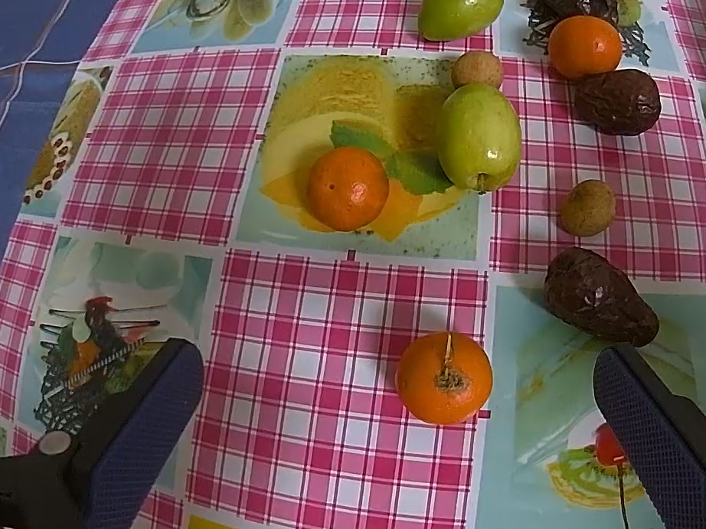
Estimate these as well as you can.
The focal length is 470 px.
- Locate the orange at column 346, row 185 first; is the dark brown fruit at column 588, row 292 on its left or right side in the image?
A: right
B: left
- A
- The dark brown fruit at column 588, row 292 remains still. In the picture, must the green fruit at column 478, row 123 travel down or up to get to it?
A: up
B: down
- B
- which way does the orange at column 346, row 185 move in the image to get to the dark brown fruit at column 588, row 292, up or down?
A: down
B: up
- A
